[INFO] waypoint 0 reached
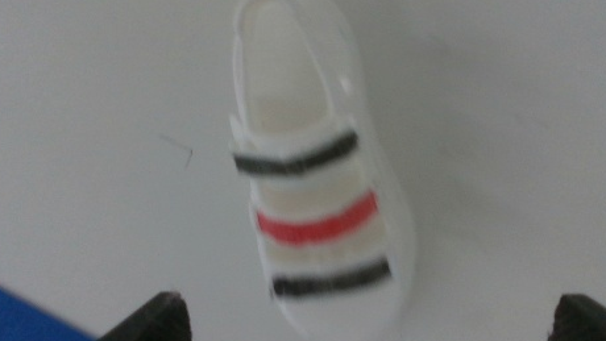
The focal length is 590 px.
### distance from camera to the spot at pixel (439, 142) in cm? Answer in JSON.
{"result_cm": 21.8}

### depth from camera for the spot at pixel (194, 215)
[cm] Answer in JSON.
{"result_cm": 23.8}

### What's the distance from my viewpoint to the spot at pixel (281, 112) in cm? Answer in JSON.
{"result_cm": 22.8}

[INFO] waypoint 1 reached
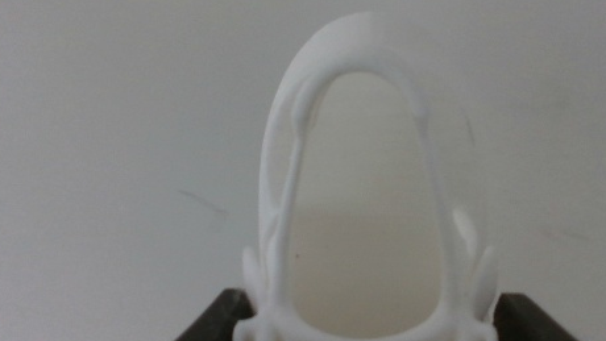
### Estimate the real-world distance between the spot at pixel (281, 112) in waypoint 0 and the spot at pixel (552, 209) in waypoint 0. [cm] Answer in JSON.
{"result_cm": 10.7}

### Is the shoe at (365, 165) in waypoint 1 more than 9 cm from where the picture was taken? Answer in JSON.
{"result": true}

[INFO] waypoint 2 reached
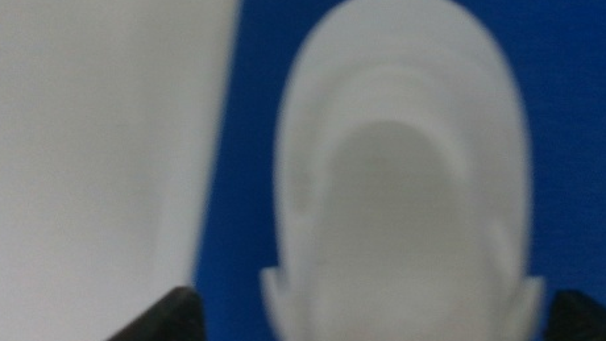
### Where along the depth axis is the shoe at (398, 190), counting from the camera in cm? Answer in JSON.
{"result_cm": 13.1}

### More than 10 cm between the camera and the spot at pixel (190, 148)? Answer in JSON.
{"result": true}

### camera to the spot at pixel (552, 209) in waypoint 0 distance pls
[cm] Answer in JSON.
{"result_cm": 21.2}

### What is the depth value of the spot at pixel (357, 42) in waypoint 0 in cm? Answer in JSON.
{"result_cm": 22.0}

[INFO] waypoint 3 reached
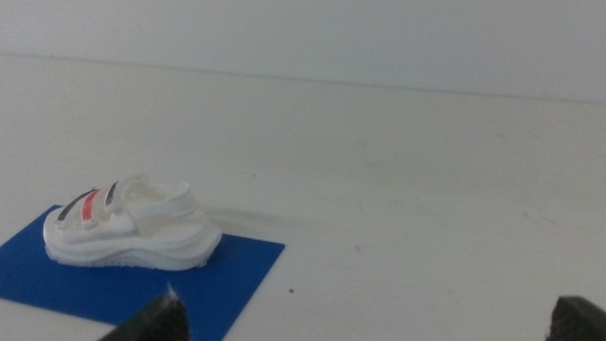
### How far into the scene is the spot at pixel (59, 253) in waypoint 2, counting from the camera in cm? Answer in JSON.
{"result_cm": 16.1}

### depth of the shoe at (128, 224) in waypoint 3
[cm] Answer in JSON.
{"result_cm": 38.3}

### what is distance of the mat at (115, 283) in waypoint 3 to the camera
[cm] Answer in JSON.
{"result_cm": 39.1}

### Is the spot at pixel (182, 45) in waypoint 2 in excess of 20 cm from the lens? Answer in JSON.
{"result": false}

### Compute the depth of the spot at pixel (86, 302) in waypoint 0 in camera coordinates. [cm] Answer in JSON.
{"result_cm": 25.1}

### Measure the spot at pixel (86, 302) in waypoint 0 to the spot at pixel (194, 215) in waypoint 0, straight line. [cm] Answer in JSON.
{"result_cm": 6.0}

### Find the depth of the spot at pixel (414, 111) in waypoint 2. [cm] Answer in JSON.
{"result_cm": 13.1}

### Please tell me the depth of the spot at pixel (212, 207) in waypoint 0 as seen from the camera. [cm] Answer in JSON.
{"result_cm": 23.6}

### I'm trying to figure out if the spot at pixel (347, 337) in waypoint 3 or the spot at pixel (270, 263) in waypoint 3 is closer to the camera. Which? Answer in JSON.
{"result": "spot at pixel (347, 337) in waypoint 3"}

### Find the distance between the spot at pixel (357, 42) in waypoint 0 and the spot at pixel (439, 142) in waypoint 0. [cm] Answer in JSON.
{"result_cm": 4.8}

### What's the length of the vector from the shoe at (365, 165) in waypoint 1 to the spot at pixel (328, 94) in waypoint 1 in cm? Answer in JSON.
{"result_cm": 2.5}

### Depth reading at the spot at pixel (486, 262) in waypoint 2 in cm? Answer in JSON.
{"result_cm": 13.8}

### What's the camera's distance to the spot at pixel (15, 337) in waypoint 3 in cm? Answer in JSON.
{"result_cm": 35.6}

